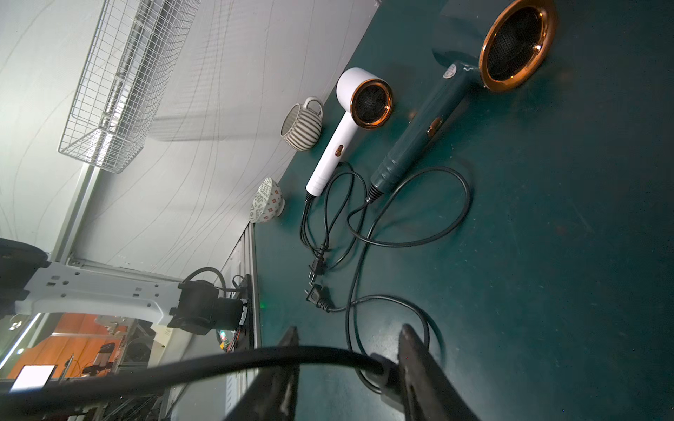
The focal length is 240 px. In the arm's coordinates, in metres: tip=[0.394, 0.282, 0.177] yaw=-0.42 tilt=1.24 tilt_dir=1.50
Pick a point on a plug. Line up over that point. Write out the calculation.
Plug: pixel (386, 372)
Spot straight below the gripper: (493, 367)
Offset right in the image ≈ 0.008 m, ignoring height (the point only appears left of the landing spot because of the viewpoint)
Offset up in the image ≈ -0.010 m
Image right, in the arm's axes = (cos(yaw), sin(yaw)) = (cos(-0.42), sin(-0.42)) = (0.913, -0.408)
Image up, in the arm's axes = (-sin(yaw), cos(yaw)) = (0.408, 0.913)
Move = offset right * image right + offset up * image up = 0.008 * (0.913, -0.408) + (-0.010) * (0.408, 0.913) = (0.003, -0.012) m
New position = tip + move = (0.394, 0.282) + (0.003, -0.012) = (0.397, 0.270) m
Distance to move = sqrt(0.003^2 + (-0.012)^2) = 0.012 m
Lined up to begin with (within 0.02 m)? 0.012 < 0.02, so yes
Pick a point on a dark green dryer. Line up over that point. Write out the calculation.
Dark green dryer: pixel (437, 120)
Spot straight below the gripper: (493, 367)
Offset right in the image ≈ 0.029 m, ignoring height (the point only appears left of the landing spot because of the viewpoint)
Offset up in the image ≈ 0.235 m
Image right, in the arm's axes = (cos(yaw), sin(yaw)) = (cos(-0.42), sin(-0.42)) = (0.913, -0.408)
Image up, in the arm's axes = (-sin(yaw), cos(yaw)) = (0.408, 0.913)
Move = offset right * image right + offset up * image up = 0.029 * (0.913, -0.408) + 0.235 * (0.408, 0.913) = (0.122, 0.203) m
New position = tip + move = (0.394, 0.282) + (0.122, 0.203) = (0.516, 0.485) m
Distance to move = sqrt(0.122^2 + 0.203^2) = 0.237 m
Lined up to begin with (within 0.02 m)? 0.237 >= 0.02, so no
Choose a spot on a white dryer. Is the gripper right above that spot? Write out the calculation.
White dryer: pixel (349, 120)
Spot straight below the gripper: (493, 367)
Offset right in the image ≈ -0.109 m
Offset up in the image ≈ 0.360 m
Image right, in the arm's axes = (cos(yaw), sin(yaw)) = (cos(-0.42), sin(-0.42)) = (0.913, -0.408)
Image up, in the arm's axes = (-sin(yaw), cos(yaw)) = (0.408, 0.913)
Move = offset right * image right + offset up * image up = -0.109 * (0.913, -0.408) + 0.360 * (0.408, 0.913) = (0.047, 0.373) m
New position = tip + move = (0.394, 0.282) + (0.047, 0.373) = (0.441, 0.655) m
Distance to move = sqrt(0.047^2 + 0.373^2) = 0.376 m
Lined up (within 0.02 m)? 0.376 >= 0.02, so no
